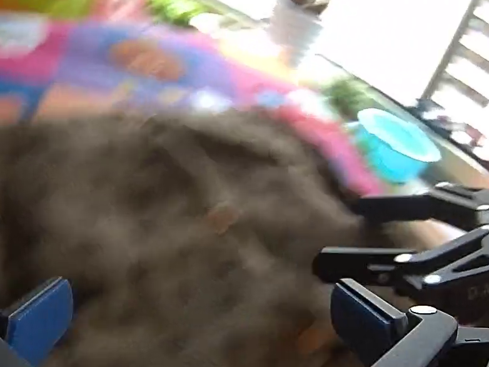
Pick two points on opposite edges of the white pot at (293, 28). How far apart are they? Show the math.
True size: about 20.6 cm
Edges: (269, 20), (311, 45)
Size in the image = sqrt((311 - 269)^2 + (45 - 20)^2) = 49 px
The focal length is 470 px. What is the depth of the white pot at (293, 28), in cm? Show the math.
Distance = focal length * true size / size in the image = 470 * 20.6 / 49 = 197.6 cm
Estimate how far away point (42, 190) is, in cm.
20.2
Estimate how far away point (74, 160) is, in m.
0.22
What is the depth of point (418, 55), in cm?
197.0
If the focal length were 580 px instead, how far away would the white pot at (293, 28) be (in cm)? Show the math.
Distance = focal length * true size / size in the image = 580 * 20.6 / 49 = 243.8 cm
